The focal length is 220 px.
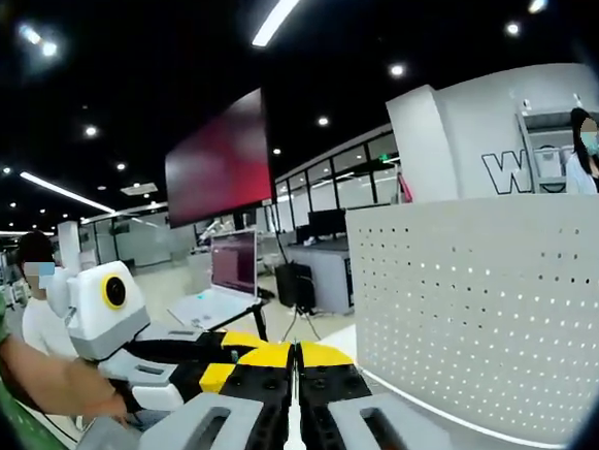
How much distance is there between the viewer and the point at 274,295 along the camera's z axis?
3250 millimetres

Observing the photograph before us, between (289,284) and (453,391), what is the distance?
2.50m

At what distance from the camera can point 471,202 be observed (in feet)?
0.66

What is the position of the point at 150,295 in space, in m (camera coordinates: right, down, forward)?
(-3.215, 1.459, 3.697)

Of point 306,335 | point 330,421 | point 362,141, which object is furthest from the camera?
point 362,141

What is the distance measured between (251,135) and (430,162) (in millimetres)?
2312

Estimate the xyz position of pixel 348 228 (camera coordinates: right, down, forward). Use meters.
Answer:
(0.095, 0.006, 0.414)

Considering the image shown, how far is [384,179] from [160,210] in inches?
214.96

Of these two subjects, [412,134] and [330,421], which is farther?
[412,134]

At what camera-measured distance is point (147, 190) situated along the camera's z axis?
4497 mm

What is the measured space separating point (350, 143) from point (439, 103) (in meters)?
2.25

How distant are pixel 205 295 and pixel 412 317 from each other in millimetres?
791

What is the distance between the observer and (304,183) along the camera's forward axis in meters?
5.41

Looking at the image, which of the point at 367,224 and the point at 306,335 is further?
the point at 306,335

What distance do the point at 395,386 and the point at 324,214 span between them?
2.82m

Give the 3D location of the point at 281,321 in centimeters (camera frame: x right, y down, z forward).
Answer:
(-20.5, 113.5, 239.1)

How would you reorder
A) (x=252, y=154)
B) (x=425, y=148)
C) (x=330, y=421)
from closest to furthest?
1. (x=330, y=421)
2. (x=252, y=154)
3. (x=425, y=148)

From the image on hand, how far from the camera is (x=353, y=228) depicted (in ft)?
1.32

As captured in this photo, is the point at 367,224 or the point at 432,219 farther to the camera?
the point at 367,224

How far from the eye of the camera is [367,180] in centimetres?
395.0

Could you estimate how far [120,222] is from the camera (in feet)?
14.61

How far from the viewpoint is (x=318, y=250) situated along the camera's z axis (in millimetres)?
2499

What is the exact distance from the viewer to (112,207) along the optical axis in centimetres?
439.6
